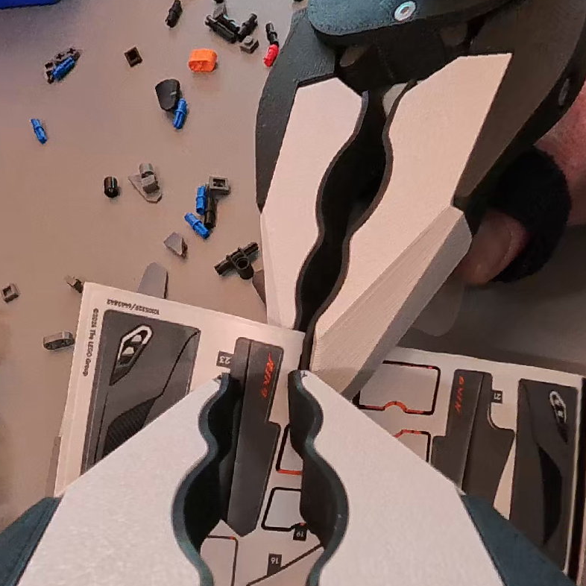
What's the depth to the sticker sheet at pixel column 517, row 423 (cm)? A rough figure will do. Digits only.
17
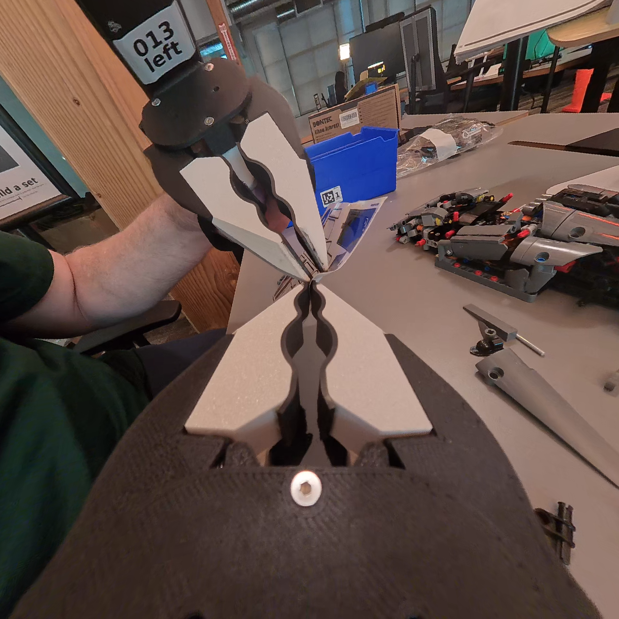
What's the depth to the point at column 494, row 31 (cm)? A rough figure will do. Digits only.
30
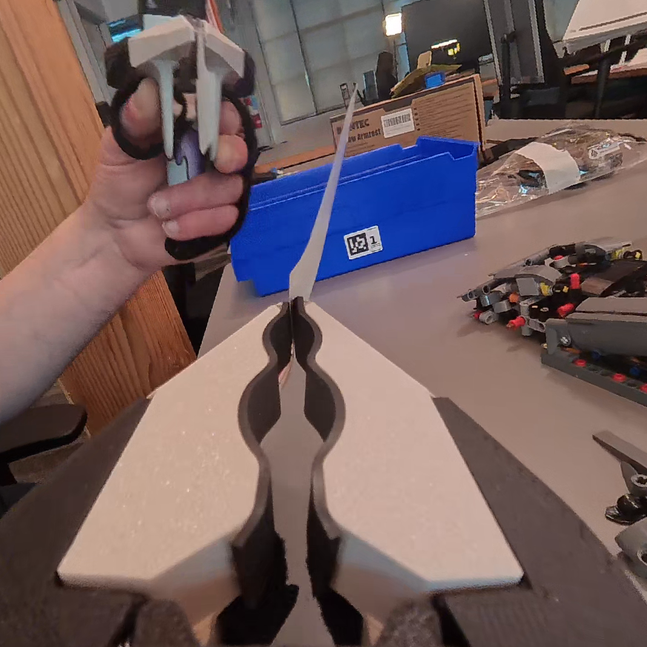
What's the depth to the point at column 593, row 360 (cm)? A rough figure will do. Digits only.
31
